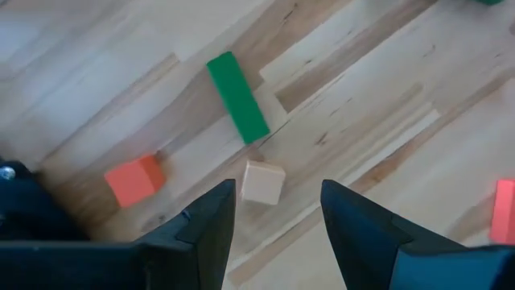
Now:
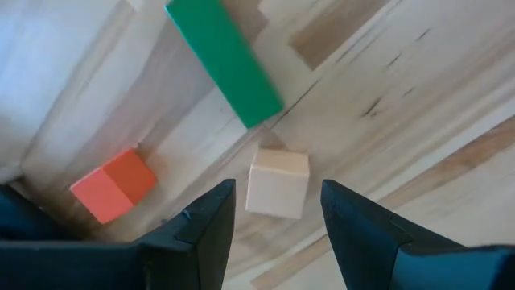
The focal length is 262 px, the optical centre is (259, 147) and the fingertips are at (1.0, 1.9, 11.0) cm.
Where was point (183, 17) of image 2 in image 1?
[215, 69]
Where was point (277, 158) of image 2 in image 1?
[263, 164]
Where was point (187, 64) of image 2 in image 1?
[208, 99]
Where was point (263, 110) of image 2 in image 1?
[257, 132]
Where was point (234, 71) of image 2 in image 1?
[242, 105]
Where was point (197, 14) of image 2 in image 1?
[225, 69]
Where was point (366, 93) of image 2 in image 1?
[318, 129]
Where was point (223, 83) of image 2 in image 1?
[234, 111]
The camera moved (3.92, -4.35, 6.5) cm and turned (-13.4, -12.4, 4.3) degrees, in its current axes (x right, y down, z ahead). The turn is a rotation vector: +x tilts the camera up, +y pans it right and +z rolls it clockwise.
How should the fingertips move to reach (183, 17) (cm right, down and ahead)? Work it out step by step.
Same point in image 1: (215, 69)
Lens distortion: small
Corrected for the turn = (215, 69) rotated by (13.4, 12.4, -4.3) degrees = (262, 0)
Parallax in x = 262 - 183 = 79 px
Pixels from centre = 262 - 259 = 3 px
Depth = (focal length × move right - pixels from centre × move ahead) / parallax = (262 × 3.92 - 3 × 6.5) / 79 = (1027.04 - 19.5) / 79 = 1007.54 / 79 = 12.8 cm
Right of the camera = (x - centre x) × depth / focal length = (183 - 259) × 12.8 / 262 = -3.7 cm
Down from the camera = (y - centre y) × depth / focal length = (17 - 147) × 12.8 / 262 = -6.4 cm
Offset = (right, down, depth) - fingertips = (-3.7, -6.4, 12.8) - (1.0, 1.9, 11.0) = (-4.7, -8.3, 1.8) cm
Is that point where the fingertips would close? no
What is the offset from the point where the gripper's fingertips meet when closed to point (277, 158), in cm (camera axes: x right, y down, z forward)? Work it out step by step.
Same point in image 1: (263, 164)
Lens distortion: small
Corrected for the turn = (263, 164) rotated by (13.4, 12.4, -4.3) degrees = (320, 99)
Parallax in y = 99 - 158 = -59 px
Pixels from centre = 99 - 147 = -48 px
Depth = (focal length × move down - pixels from centre × move ahead) / parallax = (262 × (-4.35) - (-48) × 6.5) / (-59) = (-1139.7 - (-312)) / (-59) = -827.7 / (-59) = 14.0 cm
Right of the camera = (x - centre x) × depth / focal length = (277 - 259) × 14.0 / 262 = 1.0 cm
Down from the camera = (y - centre y) × depth / focal length = (158 - 147) × 14.0 / 262 = 0.6 cm
Offset = (right, down, depth) - fingertips = (1.0, 0.6, 14.0) - (1.0, 1.9, 11.0) = (0.0, -1.3, 3.0) cm
Is that point where the fingertips would close? no
